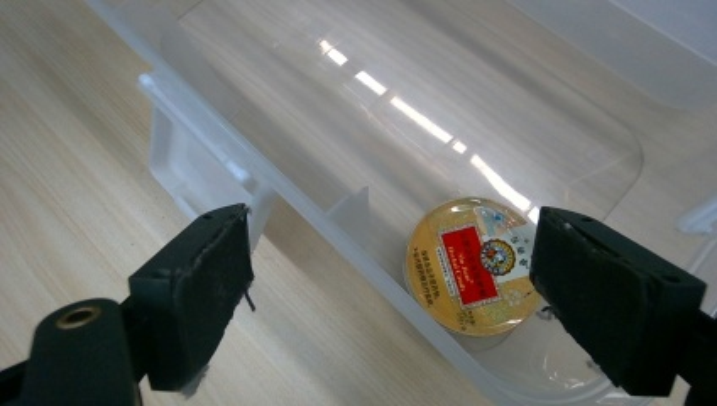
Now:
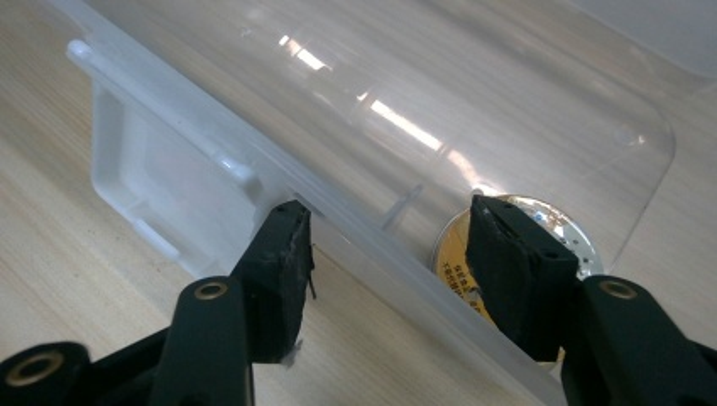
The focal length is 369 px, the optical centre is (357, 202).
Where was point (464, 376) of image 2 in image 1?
[429, 345]
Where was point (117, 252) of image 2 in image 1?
[162, 222]
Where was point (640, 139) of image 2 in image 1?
[612, 159]
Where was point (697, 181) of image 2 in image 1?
[659, 199]
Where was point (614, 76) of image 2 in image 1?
[596, 99]
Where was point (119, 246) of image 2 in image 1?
[163, 217]
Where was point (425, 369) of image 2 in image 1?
[397, 336]
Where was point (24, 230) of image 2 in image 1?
[94, 199]
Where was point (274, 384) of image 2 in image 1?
[276, 336]
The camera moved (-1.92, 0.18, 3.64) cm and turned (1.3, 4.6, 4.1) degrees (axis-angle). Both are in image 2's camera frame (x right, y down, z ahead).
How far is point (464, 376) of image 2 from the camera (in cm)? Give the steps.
Same point in image 1: (429, 345)
Lens distortion: small
Corrected for the turn = (429, 345) rotated by (-1.3, -4.6, -4.1) degrees = (409, 348)
Disparity in x = 409 - 464 = -55 px
Pixels from centre = 409 - 357 = 52 px
Depth = (focal length * move right - pixels from centre * move ahead) / disparity = (369 * (-1.92) - 52 * 3.64) / (-55) = (-708.48 - 189.28) / (-55) = -897.76 / (-55) = 16.3 cm
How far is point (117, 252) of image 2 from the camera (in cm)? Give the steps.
Same point in image 1: (162, 222)
Lens distortion: small
Corrected for the turn = (162, 222) rotated by (-1.3, -4.6, -4.1) degrees = (124, 247)
Disparity in x = 124 - 117 = 7 px, too small to triangulate
Depth: about 17.7 cm
